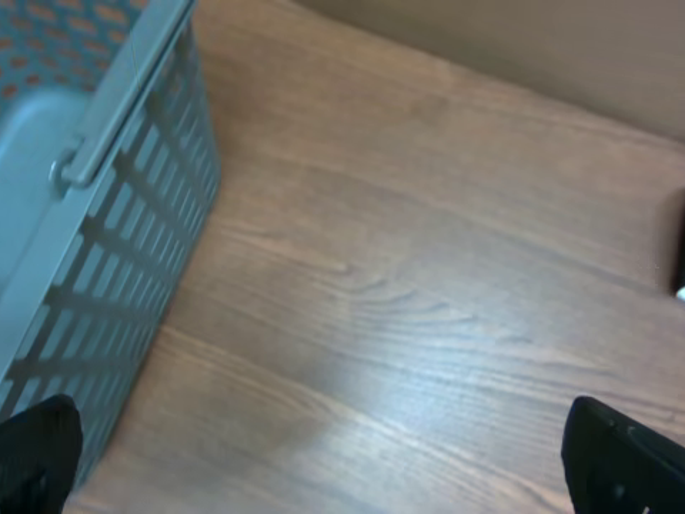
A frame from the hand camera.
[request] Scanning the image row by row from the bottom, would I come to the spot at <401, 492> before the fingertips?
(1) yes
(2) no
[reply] 1
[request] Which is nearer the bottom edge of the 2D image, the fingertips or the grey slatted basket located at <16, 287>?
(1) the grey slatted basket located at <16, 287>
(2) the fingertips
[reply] 2
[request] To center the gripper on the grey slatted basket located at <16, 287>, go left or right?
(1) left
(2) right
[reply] 1
